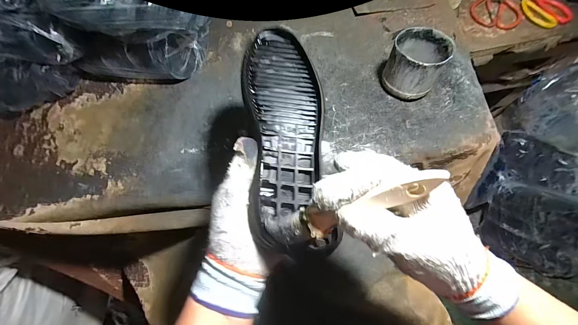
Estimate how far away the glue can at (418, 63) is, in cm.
46.7
